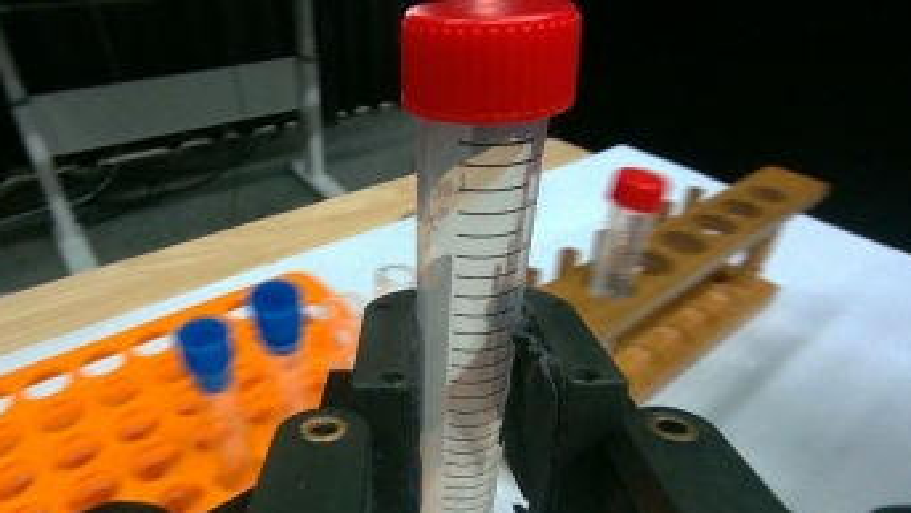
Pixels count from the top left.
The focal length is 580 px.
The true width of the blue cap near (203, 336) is 13 mm.
